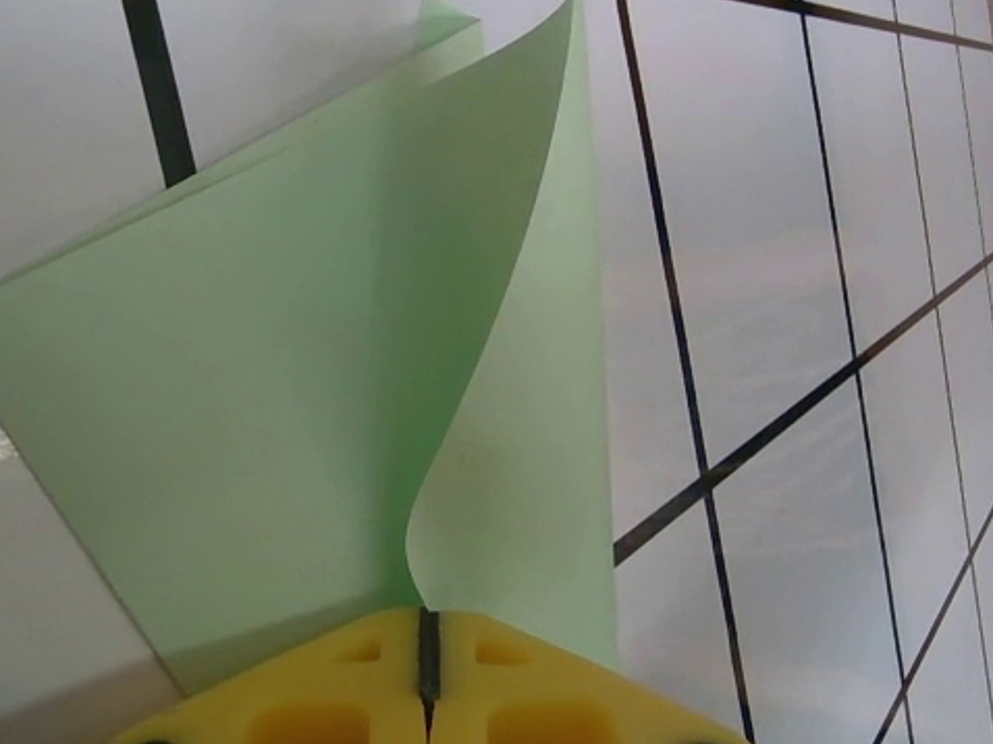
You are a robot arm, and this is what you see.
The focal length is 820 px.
> For the next grasp on the pale green paper seen at (275, 412), shift left or shift right?
left
> Give me the range from the camera to the pale green paper seen at (275, 412). (in centimeters) Number only.
9.1
> In the gripper's camera frame: up or down to point at the pale green paper seen at (275, 412)?
up
